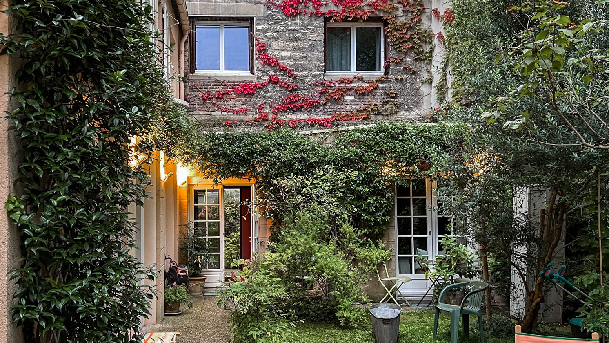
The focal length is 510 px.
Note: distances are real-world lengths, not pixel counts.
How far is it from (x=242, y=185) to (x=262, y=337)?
22.5 ft

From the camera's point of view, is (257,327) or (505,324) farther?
(505,324)

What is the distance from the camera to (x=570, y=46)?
4.60 metres

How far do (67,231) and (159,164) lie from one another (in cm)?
524

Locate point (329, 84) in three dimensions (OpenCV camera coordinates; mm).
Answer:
(506, -1832, 11106)

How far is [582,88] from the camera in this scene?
202 inches

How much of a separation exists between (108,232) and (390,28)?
9.50m

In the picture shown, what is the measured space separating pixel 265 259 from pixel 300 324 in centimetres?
147

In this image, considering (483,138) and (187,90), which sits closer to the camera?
(483,138)

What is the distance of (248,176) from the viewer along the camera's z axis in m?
10.1

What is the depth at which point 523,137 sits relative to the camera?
17.6 feet

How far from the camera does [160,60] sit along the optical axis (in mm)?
3856

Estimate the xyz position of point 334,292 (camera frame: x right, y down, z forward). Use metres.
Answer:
(0.46, 1.89, 7.96)

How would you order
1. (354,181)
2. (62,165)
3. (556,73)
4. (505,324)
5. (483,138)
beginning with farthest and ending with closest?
(354,181) → (505,324) → (483,138) → (556,73) → (62,165)

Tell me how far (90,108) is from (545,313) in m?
7.49

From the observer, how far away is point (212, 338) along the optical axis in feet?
23.2

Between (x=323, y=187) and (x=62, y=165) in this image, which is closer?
(x=62, y=165)

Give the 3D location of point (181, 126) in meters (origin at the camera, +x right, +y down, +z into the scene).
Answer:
(-1.58, -0.57, 6.50)

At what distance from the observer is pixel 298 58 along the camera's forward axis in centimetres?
1111

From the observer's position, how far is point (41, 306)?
8.33ft

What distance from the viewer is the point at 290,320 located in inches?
311

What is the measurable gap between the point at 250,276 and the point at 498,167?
3.49 metres

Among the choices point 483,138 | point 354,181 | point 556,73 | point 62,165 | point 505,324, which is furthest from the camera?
point 354,181
